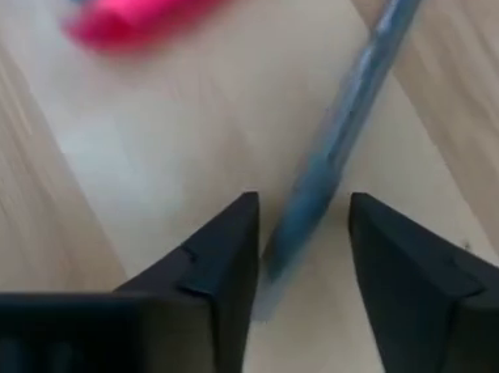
[request] Distance of the grey pen from the lens?
a: 10.2 cm
b: 22.2 cm
[reply] a
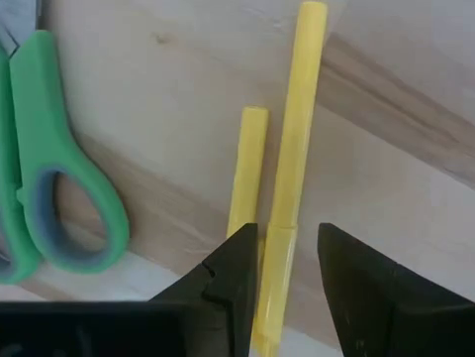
[request] Distance of the longer yellow pen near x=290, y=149 from the lens?
a: 11.5 cm
b: 7.4 cm
[reply] a
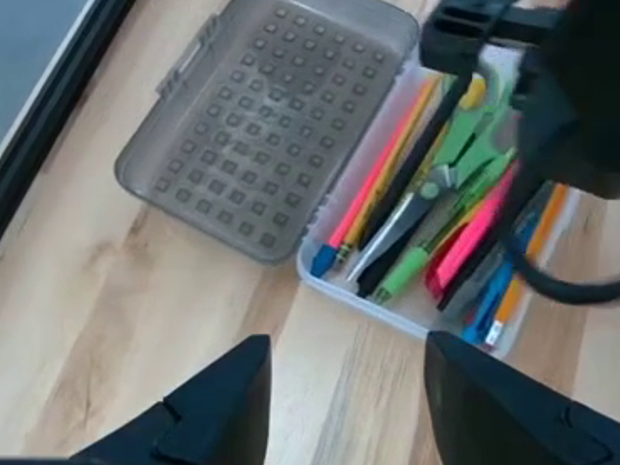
[request] Distance of the school supplies near x=441, y=210 from the lens?
a: 17.0 cm
b: 11.8 cm
c: 35.5 cm
d: 24.6 cm
[reply] c
